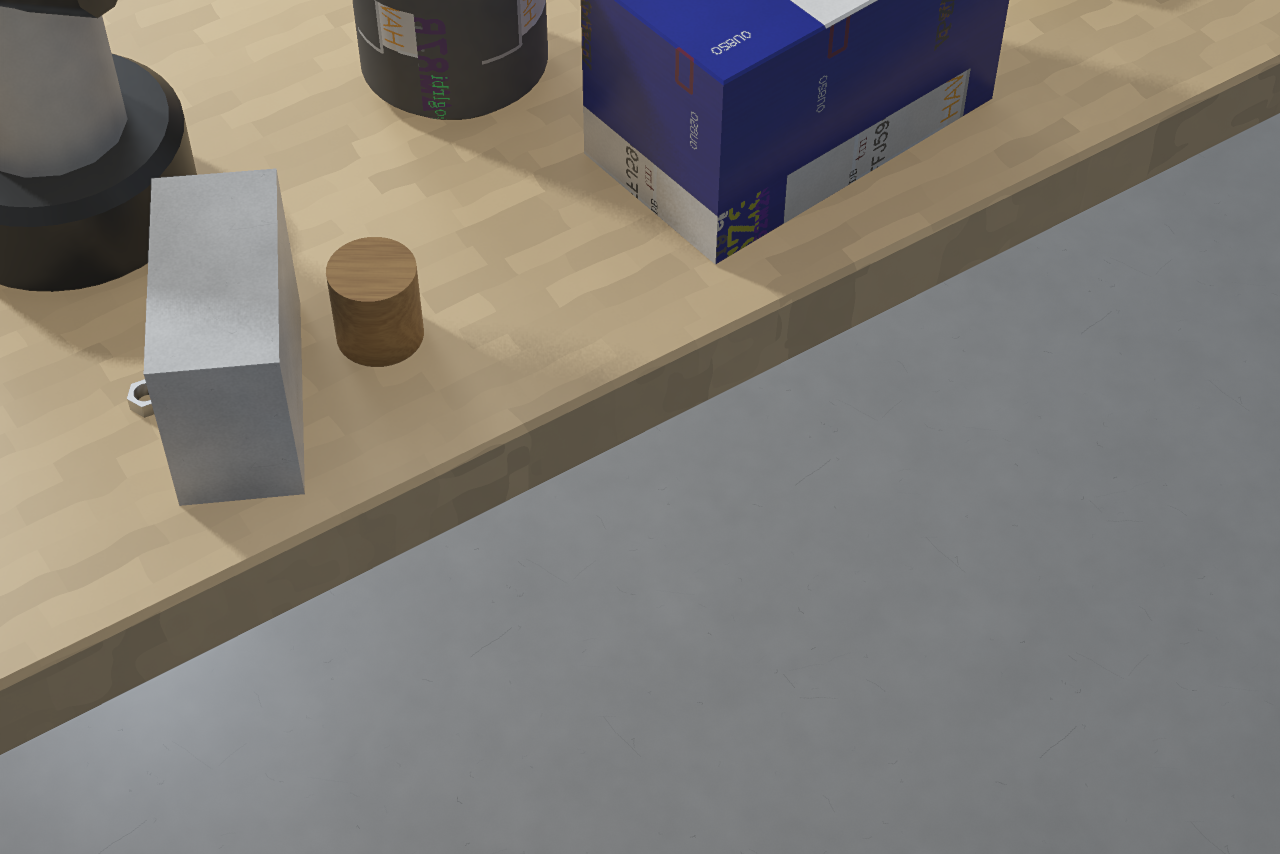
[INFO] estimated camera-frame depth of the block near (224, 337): 54 cm
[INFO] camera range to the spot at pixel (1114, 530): 156 cm
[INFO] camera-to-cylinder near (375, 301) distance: 59 cm
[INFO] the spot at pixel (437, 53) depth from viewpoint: 65 cm
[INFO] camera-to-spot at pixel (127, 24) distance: 71 cm
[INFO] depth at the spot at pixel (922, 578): 153 cm
